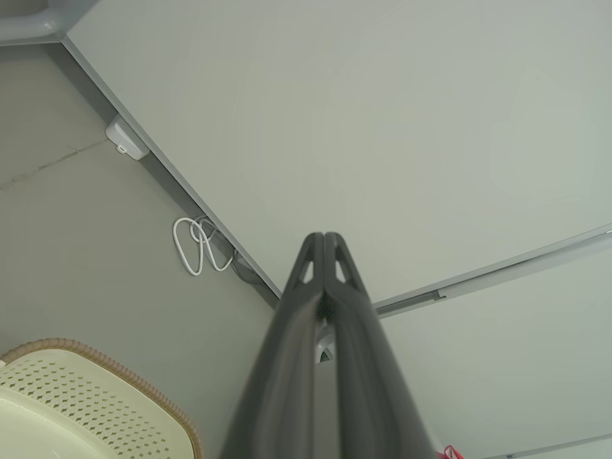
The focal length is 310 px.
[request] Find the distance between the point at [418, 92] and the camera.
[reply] 59.2 cm.
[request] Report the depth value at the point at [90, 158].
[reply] 66.1 cm.
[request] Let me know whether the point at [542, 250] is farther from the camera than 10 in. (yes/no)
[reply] Yes.
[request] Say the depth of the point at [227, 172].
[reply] 74.6 cm.
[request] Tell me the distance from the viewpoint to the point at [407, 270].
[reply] 84.7 cm.
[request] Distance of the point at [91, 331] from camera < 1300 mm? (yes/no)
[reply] Yes.
